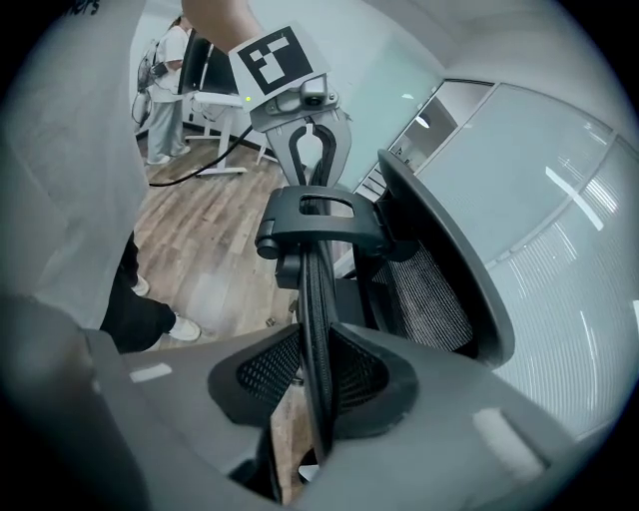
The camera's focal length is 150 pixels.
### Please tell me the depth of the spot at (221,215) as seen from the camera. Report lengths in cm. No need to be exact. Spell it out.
one hundred twenty-one centimetres

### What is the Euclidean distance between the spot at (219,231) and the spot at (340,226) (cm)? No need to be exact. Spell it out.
one hundred thirty-three centimetres

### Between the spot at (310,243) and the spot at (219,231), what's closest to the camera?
the spot at (310,243)

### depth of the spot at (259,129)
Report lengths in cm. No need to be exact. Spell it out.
fourteen centimetres

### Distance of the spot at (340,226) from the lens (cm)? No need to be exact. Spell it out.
thirteen centimetres

